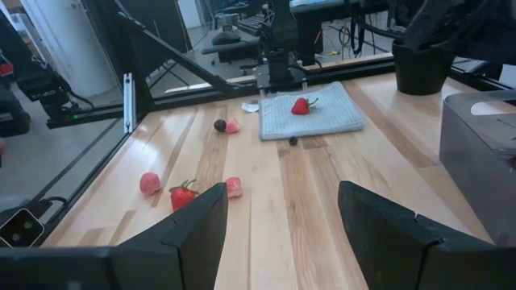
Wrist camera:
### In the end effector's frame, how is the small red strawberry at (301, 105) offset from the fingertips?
right by 7.2 cm, down by 4.9 cm, forward by 40.6 cm

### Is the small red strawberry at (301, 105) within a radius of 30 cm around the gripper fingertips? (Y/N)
N

